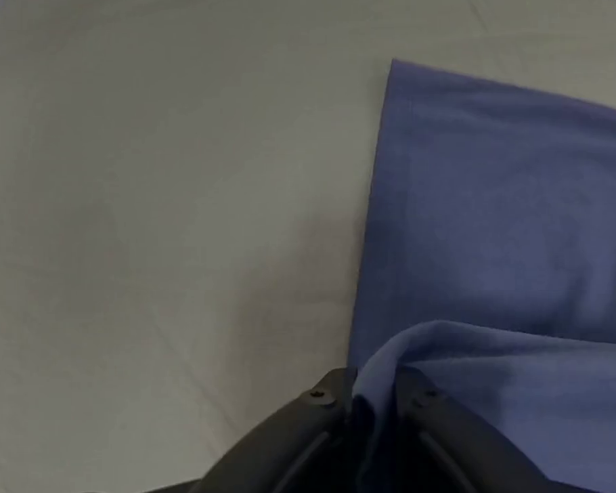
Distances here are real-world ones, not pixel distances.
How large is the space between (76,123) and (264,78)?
6.28 inches

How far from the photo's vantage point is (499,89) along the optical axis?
0.757ft

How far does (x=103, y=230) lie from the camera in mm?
218

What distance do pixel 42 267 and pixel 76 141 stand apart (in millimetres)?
104

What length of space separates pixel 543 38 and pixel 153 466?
17.55 inches

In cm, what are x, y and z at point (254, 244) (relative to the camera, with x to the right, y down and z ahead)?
(-2.8, -0.1, 20.5)

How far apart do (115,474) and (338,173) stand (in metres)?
0.20

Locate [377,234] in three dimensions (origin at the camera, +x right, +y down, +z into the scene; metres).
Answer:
(0.036, -0.006, 0.199)

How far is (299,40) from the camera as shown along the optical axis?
295mm

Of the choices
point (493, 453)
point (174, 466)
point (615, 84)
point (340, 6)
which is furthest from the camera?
point (340, 6)

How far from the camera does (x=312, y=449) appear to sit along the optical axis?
75 millimetres

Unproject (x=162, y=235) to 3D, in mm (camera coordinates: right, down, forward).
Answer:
(-84, -5, 213)

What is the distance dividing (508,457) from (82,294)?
216 mm

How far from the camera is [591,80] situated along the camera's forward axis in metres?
0.25

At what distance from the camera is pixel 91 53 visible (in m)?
0.32

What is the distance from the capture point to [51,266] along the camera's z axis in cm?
21.0

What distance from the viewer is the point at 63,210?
0.23 meters

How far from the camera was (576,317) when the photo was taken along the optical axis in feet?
0.54

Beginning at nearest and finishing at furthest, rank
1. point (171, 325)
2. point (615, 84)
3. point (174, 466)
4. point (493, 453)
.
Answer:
point (493, 453) < point (174, 466) < point (171, 325) < point (615, 84)

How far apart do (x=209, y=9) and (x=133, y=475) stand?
39.3 cm

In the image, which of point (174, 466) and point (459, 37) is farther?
point (459, 37)

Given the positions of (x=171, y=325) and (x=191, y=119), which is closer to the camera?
(x=171, y=325)

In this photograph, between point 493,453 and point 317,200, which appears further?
point 317,200
